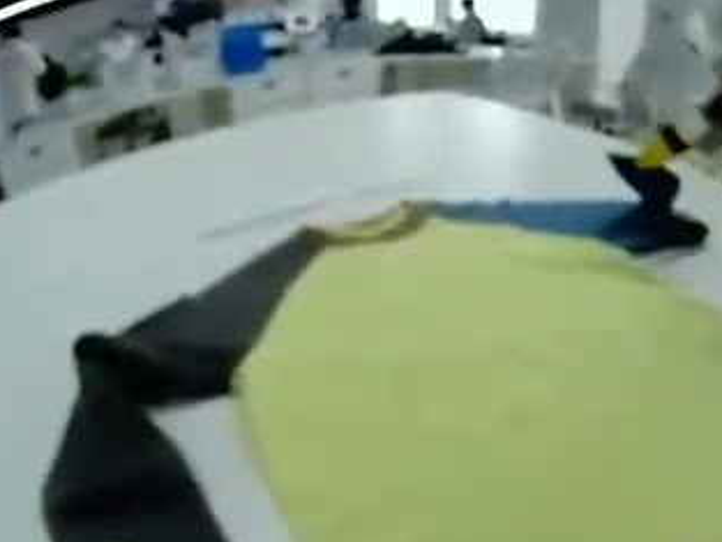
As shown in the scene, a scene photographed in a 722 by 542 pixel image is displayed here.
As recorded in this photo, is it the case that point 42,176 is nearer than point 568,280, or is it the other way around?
point 568,280

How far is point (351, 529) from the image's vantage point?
20.0 centimetres

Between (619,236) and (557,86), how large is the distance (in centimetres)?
249.0

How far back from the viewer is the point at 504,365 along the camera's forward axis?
288 millimetres

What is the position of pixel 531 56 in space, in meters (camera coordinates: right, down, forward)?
(0.903, -1.240, 2.456)

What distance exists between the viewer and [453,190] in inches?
22.42

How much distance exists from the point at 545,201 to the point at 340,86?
2113mm

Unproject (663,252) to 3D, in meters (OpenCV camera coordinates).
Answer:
(0.293, -0.029, 0.417)

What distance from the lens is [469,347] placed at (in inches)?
12.02

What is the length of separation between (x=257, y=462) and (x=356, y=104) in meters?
1.00

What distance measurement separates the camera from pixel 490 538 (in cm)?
18.7

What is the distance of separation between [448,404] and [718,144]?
0.32m

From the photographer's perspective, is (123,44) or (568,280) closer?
(568,280)

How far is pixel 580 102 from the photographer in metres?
3.22

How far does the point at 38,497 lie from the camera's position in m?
0.22

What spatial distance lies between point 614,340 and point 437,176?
1.191ft

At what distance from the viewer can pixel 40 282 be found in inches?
18.40

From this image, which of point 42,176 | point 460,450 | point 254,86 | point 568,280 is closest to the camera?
point 460,450

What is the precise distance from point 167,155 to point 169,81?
165.7cm

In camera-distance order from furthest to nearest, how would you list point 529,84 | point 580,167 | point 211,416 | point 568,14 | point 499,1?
point 499,1, point 568,14, point 529,84, point 580,167, point 211,416

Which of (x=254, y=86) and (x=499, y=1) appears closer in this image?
(x=254, y=86)

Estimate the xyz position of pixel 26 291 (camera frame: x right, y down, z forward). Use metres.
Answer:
(-0.375, 0.005, 0.456)

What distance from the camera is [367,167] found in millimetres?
666
